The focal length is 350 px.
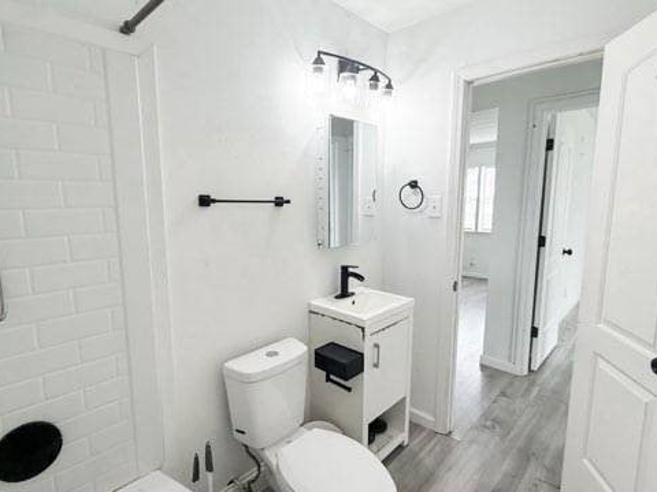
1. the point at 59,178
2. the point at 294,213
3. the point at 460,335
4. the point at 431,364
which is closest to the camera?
the point at 59,178

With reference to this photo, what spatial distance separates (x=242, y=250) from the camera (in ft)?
5.13

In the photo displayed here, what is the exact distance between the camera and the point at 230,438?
1.60 metres

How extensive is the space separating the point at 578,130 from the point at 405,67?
198 cm

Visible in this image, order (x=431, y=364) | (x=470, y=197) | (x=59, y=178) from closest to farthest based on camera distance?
(x=59, y=178) < (x=431, y=364) < (x=470, y=197)

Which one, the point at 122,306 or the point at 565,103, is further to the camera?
the point at 565,103

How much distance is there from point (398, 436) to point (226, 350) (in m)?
1.18

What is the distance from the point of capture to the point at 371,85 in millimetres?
1962

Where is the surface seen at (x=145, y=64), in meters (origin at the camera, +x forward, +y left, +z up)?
(1.17, 0.63, 0.63)

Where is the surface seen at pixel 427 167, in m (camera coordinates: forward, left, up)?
(2.13, -0.57, 0.46)

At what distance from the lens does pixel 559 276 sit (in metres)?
3.35

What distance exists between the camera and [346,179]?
202cm

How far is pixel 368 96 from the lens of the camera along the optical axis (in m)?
2.16

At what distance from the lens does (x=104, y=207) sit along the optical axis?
1.11 metres

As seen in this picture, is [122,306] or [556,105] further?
[556,105]

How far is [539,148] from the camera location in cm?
267

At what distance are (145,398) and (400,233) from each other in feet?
5.48

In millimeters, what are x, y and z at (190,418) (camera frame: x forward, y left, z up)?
(1438, 581, -725)

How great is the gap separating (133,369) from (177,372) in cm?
18

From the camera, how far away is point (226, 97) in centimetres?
145

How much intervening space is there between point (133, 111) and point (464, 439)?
7.93 feet

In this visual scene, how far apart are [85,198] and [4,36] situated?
1.52ft

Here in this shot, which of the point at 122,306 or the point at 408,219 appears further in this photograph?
the point at 408,219
